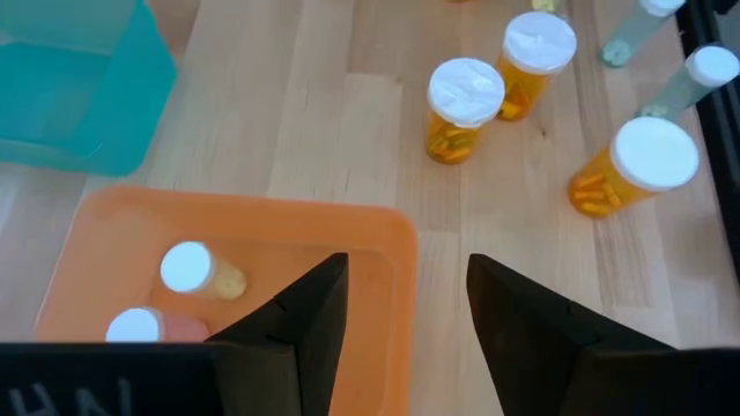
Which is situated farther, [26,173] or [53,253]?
[26,173]

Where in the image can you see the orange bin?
[393,250]

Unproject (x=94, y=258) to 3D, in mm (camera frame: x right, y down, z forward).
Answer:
(-161, 27, 214)

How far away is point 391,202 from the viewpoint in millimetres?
277

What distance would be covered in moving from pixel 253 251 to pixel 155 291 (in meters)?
0.072

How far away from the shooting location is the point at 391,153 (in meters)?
0.290

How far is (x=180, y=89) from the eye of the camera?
1.024ft

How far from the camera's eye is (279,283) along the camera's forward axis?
257 mm

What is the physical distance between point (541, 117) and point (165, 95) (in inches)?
12.02

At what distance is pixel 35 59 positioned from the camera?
32.2cm

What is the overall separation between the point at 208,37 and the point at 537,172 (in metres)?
0.303

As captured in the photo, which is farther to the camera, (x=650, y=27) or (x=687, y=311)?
(x=650, y=27)

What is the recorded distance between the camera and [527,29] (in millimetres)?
243

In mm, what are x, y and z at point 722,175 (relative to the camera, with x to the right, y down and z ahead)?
(263, -28, 279)

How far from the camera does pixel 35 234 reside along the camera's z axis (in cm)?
27.2

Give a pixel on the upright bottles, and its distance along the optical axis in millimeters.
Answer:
[465, 110], 224 millimeters

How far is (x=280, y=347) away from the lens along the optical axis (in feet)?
0.190

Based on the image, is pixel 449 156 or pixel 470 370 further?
pixel 449 156

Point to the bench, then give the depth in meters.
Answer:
(335, 127), 0.298 meters

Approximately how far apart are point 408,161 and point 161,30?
0.255m
